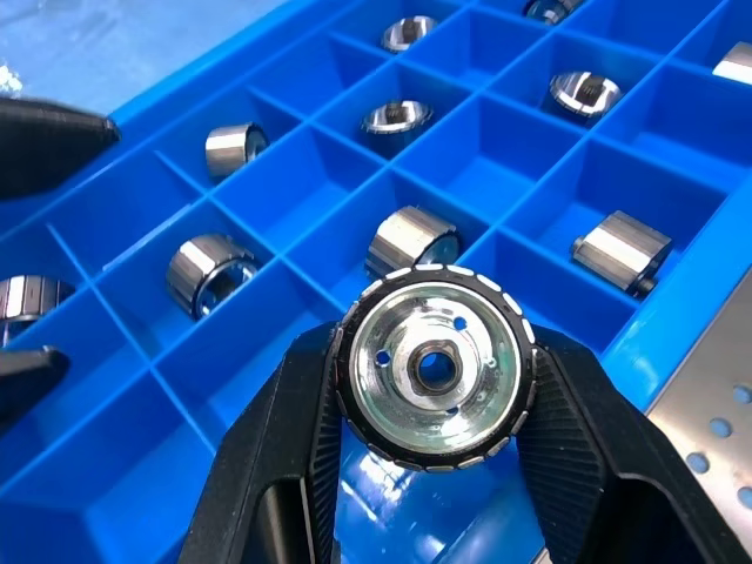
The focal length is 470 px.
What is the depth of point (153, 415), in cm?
15.9
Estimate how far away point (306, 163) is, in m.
0.214
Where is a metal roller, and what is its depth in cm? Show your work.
Location: (411, 237)
Edge pixels: (369, 247), (455, 229)
Apparent span = √((455 − 369)² + (247 − 229)²) = 88 px
True span ≈ 3.2 cm
Distance from the camera = focal length × true span ÷ apparent span = 470 × 3.2 ÷ 88 = 17.1 cm
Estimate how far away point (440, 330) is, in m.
0.085
